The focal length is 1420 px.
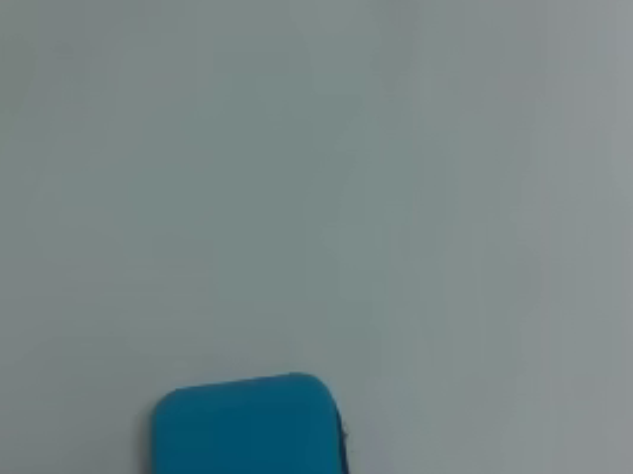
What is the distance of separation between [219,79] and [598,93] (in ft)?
0.382

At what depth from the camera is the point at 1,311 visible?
42.7 cm

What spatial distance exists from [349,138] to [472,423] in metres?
0.097

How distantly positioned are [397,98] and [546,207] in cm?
5.8

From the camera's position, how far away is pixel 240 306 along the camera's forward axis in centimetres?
42.0

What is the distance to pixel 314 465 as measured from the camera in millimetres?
381

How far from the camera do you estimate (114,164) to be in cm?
44.3

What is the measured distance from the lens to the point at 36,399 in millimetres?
414

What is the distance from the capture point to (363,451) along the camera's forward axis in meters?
0.398

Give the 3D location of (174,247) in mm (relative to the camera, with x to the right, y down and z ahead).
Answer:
(-43, 3, 430)

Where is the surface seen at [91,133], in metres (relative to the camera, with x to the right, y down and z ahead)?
(-0.071, -0.033, 0.449)

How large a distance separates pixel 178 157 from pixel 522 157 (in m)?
0.105

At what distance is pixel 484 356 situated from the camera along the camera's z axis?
40.6cm

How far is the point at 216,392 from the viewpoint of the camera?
395mm

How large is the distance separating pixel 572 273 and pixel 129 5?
168mm

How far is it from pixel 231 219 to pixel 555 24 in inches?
4.64

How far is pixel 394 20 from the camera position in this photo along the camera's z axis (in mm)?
455

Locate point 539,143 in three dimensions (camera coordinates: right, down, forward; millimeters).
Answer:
(66, -28, 433)
